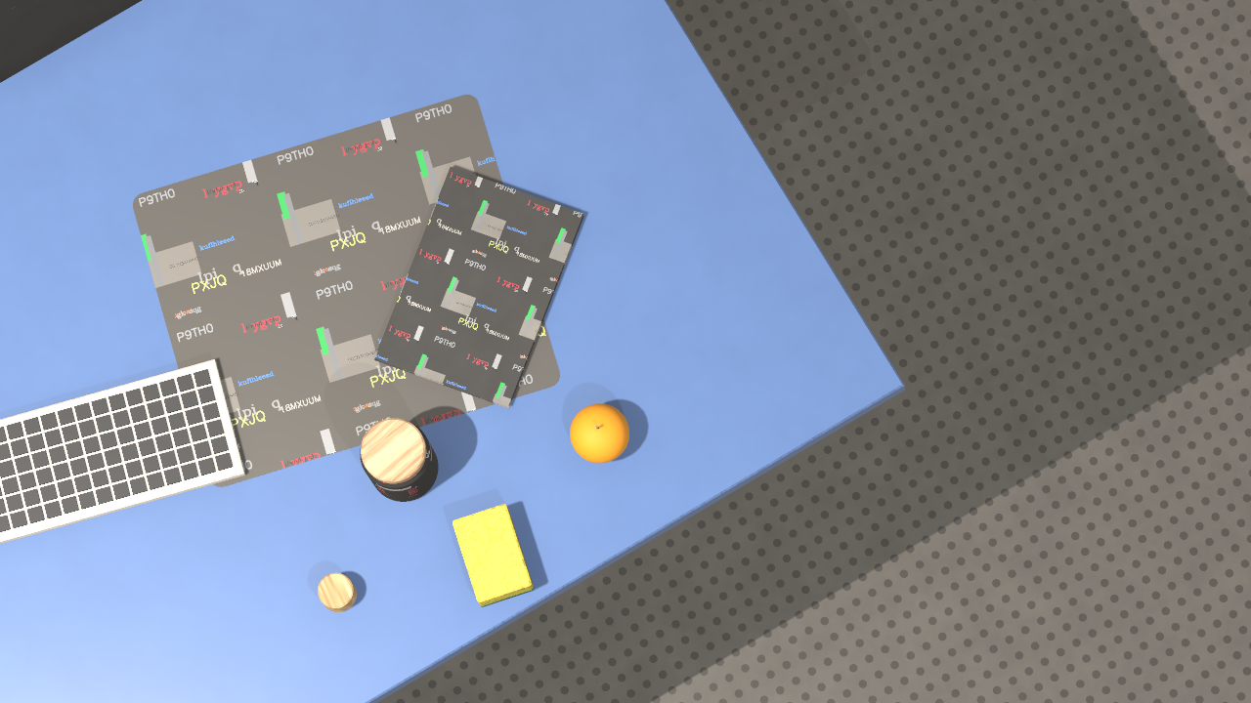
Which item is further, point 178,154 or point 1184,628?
point 1184,628

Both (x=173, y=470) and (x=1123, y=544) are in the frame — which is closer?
(x=173, y=470)

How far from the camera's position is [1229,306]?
575.5 cm

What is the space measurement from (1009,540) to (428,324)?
3.409 ft

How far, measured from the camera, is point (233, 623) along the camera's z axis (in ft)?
16.18

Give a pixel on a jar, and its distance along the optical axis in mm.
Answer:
(399, 460), 4844 mm

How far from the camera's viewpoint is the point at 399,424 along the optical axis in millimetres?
4852

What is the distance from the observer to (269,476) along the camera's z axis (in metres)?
4.96

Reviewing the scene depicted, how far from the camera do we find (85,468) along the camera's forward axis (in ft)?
16.27

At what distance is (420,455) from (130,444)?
13.29 inches

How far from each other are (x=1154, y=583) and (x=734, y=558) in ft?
1.70

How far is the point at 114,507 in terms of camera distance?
495.2 cm

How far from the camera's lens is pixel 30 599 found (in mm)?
4952

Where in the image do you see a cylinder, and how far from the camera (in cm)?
(336, 592), 490.0 cm

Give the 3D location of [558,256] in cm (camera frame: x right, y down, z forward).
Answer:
(-7.2, -10.2, 498.1)

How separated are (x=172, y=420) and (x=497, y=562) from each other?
0.39 m

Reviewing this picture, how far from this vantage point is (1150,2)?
19.167 ft

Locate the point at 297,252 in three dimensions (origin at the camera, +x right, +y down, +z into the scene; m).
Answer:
(-0.355, -0.107, 5.011)
